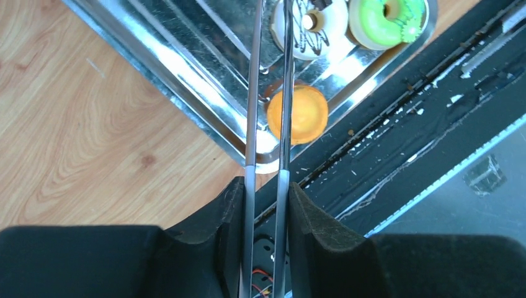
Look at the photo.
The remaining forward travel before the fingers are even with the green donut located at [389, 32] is sixteen centimetres.
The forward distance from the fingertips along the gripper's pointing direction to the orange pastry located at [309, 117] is twelve centimetres.
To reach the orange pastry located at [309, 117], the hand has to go right.
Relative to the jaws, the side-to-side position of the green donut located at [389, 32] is eleven centimetres to the right.
